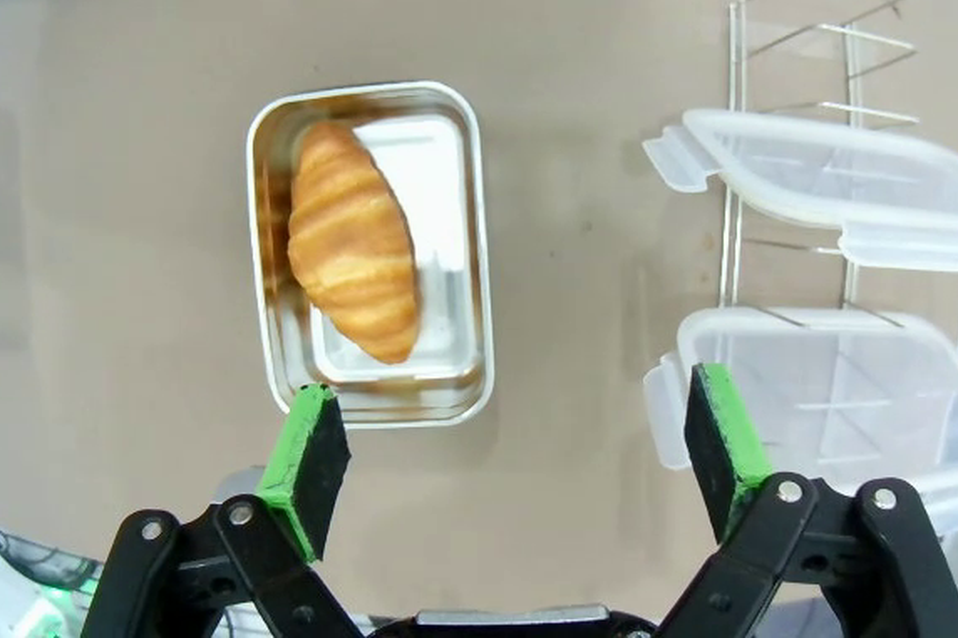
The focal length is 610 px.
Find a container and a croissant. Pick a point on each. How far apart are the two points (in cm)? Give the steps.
Container: at (416, 128), depth ≈ 36.3 cm
Croissant: at (349, 236), depth ≈ 32.3 cm
Difference in the image plane ≈ 7.4 cm
Depth difference = 36.3 - 32.3 = 4.0 cm
Straight-line distance = sqrt(difference in the image plane^2 + depth difference^2) = sqrt(7.4^2 + 4.0^2) = 8.4 cm
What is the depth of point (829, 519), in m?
0.085
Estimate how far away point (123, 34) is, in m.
0.355
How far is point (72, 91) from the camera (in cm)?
35.9
